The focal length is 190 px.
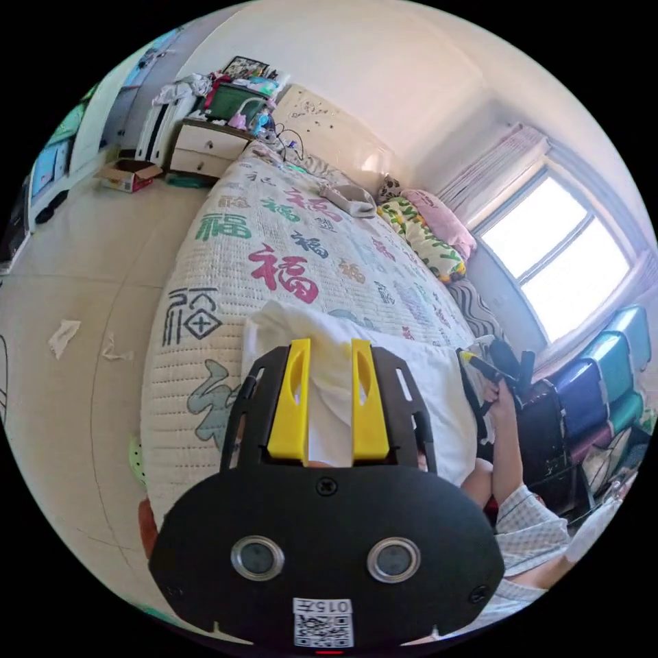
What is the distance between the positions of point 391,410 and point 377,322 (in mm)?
360

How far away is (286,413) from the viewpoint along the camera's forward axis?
0.241 feet

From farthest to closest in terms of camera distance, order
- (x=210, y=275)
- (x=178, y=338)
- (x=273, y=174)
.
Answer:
(x=273, y=174) > (x=210, y=275) > (x=178, y=338)

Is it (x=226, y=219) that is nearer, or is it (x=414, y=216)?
(x=226, y=219)

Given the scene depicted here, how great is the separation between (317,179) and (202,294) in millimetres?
1314

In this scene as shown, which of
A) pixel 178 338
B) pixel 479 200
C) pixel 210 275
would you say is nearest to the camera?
pixel 178 338

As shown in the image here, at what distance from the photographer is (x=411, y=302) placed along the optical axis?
0.63 m

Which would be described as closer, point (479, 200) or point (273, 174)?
point (273, 174)

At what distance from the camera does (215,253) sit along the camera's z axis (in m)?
0.25

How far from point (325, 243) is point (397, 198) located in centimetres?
200.5

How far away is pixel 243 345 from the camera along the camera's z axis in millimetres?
192

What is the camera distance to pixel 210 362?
0.17 metres

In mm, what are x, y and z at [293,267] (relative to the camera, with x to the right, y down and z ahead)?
(-74, -125, 342)

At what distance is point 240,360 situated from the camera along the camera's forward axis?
7.44 inches

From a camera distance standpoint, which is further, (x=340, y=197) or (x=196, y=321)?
(x=340, y=197)

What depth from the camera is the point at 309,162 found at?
3.736ft

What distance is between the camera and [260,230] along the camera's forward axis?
1.162 ft

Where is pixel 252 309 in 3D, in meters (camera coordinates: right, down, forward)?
(-0.104, -0.033, 0.236)

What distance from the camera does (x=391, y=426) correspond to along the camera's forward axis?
0.07 metres

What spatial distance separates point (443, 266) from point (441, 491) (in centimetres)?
182.5

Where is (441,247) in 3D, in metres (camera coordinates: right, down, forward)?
(0.995, -0.797, 1.491)

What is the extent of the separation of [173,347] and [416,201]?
2.36m

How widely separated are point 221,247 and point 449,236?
197.6cm
